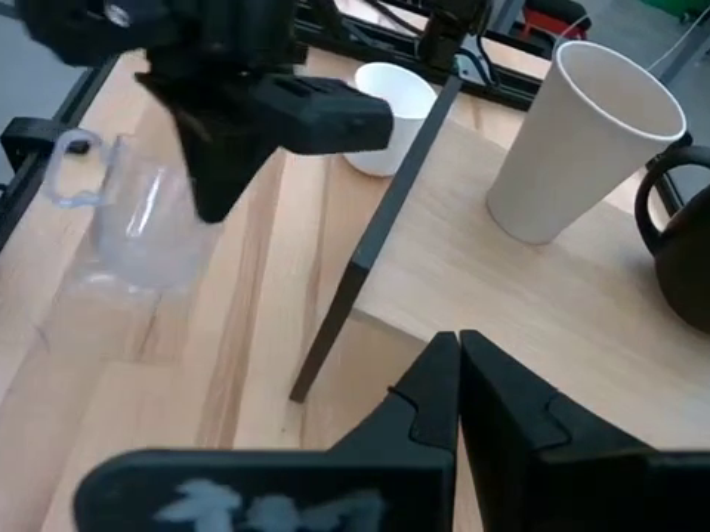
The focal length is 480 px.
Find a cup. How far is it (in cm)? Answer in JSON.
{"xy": [605, 118], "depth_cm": 23.3}
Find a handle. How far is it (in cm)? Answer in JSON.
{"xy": [700, 155], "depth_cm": 27.8}
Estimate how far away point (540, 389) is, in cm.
7.5
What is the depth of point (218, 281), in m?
0.39
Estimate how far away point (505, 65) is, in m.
0.75
